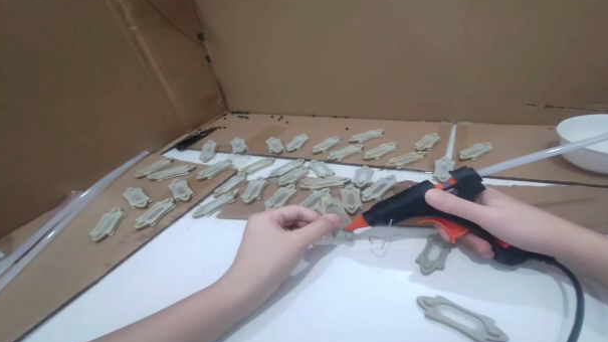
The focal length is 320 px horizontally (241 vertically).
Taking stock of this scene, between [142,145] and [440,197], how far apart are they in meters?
0.472

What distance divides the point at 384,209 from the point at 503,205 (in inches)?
3.51

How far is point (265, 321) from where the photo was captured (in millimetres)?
238

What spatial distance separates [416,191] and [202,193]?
0.273m

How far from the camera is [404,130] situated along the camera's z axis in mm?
493

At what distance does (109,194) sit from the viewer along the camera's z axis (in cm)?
43.2

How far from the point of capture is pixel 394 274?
260 millimetres

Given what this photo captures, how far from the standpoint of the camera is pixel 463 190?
23.7 centimetres

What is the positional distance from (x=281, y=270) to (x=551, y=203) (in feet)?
0.959

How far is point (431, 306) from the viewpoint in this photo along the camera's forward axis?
22.4 centimetres

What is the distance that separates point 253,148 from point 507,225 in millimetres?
385

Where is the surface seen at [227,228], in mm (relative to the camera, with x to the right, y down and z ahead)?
(-84, 85, 353)

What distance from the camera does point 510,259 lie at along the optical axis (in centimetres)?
23.3

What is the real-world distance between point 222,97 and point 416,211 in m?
0.538

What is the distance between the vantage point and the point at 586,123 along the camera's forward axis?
338mm

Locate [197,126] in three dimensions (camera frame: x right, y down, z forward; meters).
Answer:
(-0.197, -0.108, 0.616)

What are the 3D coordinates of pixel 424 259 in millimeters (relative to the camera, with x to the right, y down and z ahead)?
(105, 103, 264)

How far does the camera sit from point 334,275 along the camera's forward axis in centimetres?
26.8
